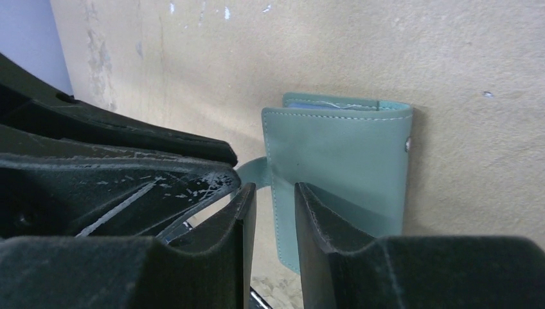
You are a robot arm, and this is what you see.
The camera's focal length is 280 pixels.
From where the picture was taken, the spot at (148, 190) is about 0.116 meters away.
Along the camera's viewing axis, the spot at (71, 82) is 0.529 meters out.
Weighing the spot at (519, 172) against the spot at (349, 199) for camera distance, the nearer is the spot at (519, 172).
In camera coordinates, the spot at (343, 118) has a depth of 0.121 meters.
In this image, the depth of the spot at (291, 288) is roughly 0.223 meters.
Seen from the camera, the spot at (227, 291) lies at a depth of 0.069 meters.
